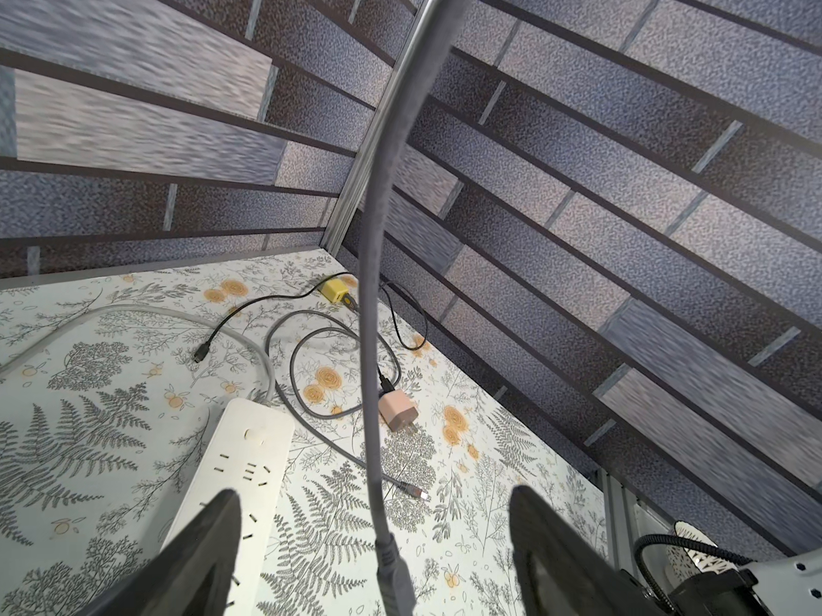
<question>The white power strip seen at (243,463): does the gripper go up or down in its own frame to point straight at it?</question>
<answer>down</answer>
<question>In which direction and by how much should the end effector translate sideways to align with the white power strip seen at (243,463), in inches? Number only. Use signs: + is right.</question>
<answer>-4.5</answer>
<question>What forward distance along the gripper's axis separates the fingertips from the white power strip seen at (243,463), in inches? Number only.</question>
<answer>6.2</answer>
